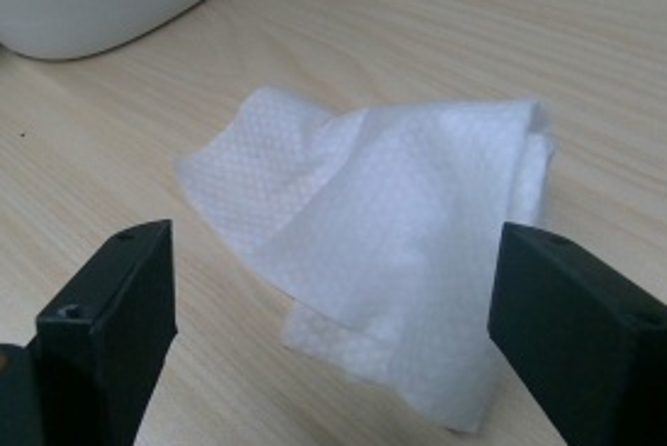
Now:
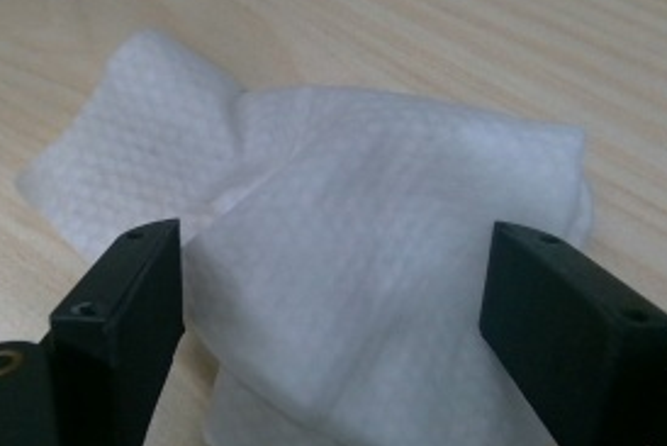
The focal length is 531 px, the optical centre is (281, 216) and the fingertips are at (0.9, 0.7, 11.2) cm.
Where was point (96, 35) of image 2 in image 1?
[248, 68]
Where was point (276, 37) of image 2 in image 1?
[363, 70]
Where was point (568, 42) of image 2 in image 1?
[565, 70]
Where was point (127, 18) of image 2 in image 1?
[268, 59]
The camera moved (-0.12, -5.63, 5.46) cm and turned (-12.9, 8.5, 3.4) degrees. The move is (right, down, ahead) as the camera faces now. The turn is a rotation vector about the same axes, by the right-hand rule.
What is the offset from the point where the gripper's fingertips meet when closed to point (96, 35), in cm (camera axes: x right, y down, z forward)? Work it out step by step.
Match in image 1: (248, 68)
Lens distortion: small
Without the rotation = (248, 68) rotated by (12.9, -8.5, -3.4) degrees = (146, -72)
Shift in y = -72 - 35 = -107 px
Pixels from centre = -72 - 216 = -288 px
Depth = (focal length × move down - pixels from centre × move ahead) / shift = (531 × (-5.63) - (-288) × 5.46) / (-107) = (-2989.53 - (-1572.48)) / (-107) = -1417.05 / (-107) = 13.2 cm
Right of the camera = (x - centre x) × depth / focal length = (96 - 281) × 13.2 / 531 = -4.6 cm
Down from the camera = (y - centre y) × depth / focal length = (35 - 216) × 13.2 / 531 = -4.5 cm
From the fingertips = (right, down, depth) - fingertips = (-4.6, -4.5, 13.2) - (0.9, 0.7, 11.2) = (-5.5, -5.2, 2.0) cm
Between the fingers? no
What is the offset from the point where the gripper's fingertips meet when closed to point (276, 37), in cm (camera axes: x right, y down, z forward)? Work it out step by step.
Match in image 1: (363, 70)
Lens distortion: small
Without the rotation = (363, 70) rotated by (12.9, -8.5, -3.4) degrees = (274, -70)
Shift in y = -70 - 37 = -107 px
Pixels from centre = -70 - 216 = -286 px
Depth = (focal length × move down - pixels from centre × move ahead) / shift = (531 × (-5.63) - (-286) × 5.46) / (-107) = (-2989.53 - (-1561.56)) / (-107) = -1427.97 / (-107) = 13.3 cm
Right of the camera = (x - centre x) × depth / focal length = (276 - 281) × 13.3 / 531 = -0.1 cm
Down from the camera = (y - centre y) × depth / focal length = (37 - 216) × 13.3 / 531 = -4.5 cm
From the fingertips = (right, down, depth) - fingertips = (-0.1, -4.5, 13.3) - (0.9, 0.7, 11.2) = (-1.0, -5.2, 2.1) cm
Between the fingers? no
